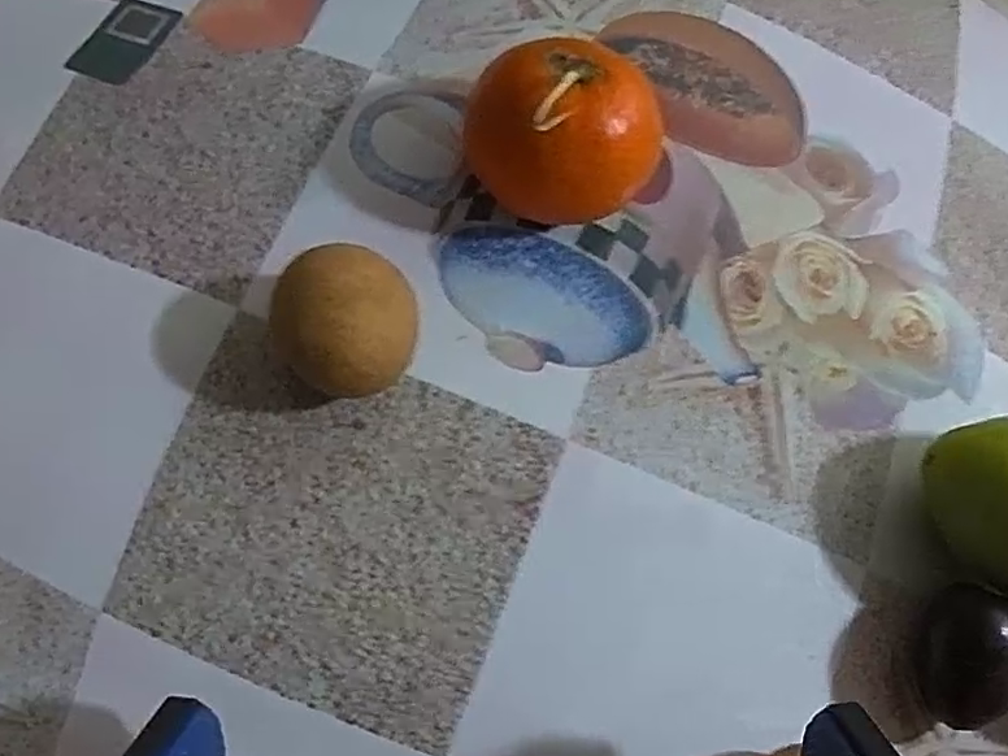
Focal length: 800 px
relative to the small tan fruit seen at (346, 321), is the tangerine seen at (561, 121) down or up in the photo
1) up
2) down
1
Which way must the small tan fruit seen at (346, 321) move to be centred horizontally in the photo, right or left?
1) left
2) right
2
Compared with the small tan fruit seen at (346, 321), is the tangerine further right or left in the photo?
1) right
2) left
1
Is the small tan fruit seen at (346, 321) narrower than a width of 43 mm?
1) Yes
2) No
1
